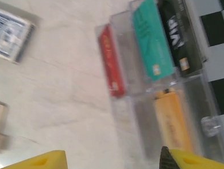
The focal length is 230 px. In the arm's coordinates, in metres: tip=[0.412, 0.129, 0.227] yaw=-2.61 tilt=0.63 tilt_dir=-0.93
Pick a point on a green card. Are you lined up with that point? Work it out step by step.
Green card: pixel (152, 43)
Spot straight below the gripper: (128, 128)
Error right in the image ~ 0.031 m
Error up in the image ~ 0.092 m
Image right, in the arm's axes = (cos(yaw), sin(yaw)) = (cos(-2.61), sin(-2.61)) = (-0.862, -0.507)
Image up, in the arm's axes = (-sin(yaw), cos(yaw)) = (0.507, -0.862)
Move = error right * image right + error up * image up = 0.031 * (-0.862, -0.507) + 0.092 * (0.507, -0.862) = (0.020, -0.095) m
New position = tip + move = (0.412, 0.129) + (0.020, -0.095) = (0.432, 0.034) m
Length of the move = sqrt(0.020**2 + (-0.095)**2) = 0.097 m
Lined up (within 0.02 m)? 0.097 >= 0.02, so no
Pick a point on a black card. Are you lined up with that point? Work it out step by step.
Black card: pixel (177, 32)
Spot straight below the gripper: (128, 128)
Error right in the image ~ 0.053 m
Error up in the image ~ 0.095 m
Image right, in the arm's axes = (cos(yaw), sin(yaw)) = (cos(-2.61), sin(-2.61)) = (-0.862, -0.507)
Image up, in the arm's axes = (-sin(yaw), cos(yaw)) = (0.507, -0.862)
Move = error right * image right + error up * image up = 0.053 * (-0.862, -0.507) + 0.095 * (0.507, -0.862) = (0.002, -0.109) m
New position = tip + move = (0.412, 0.129) + (0.002, -0.109) = (0.414, 0.020) m
Length of the move = sqrt(0.002**2 + (-0.109)**2) = 0.109 m
Lined up (within 0.02 m)? 0.109 >= 0.02, so no
